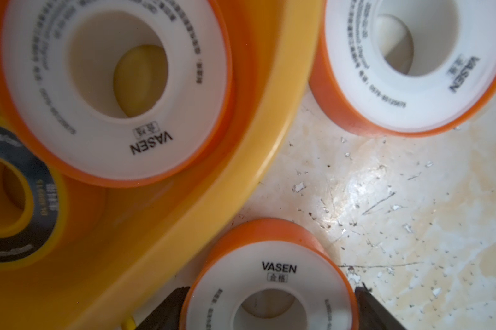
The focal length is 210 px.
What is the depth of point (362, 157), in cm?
10.1
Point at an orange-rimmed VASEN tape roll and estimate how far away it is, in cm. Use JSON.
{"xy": [270, 310], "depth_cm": 10.5}
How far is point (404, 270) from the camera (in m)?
0.11
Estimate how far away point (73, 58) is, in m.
0.07
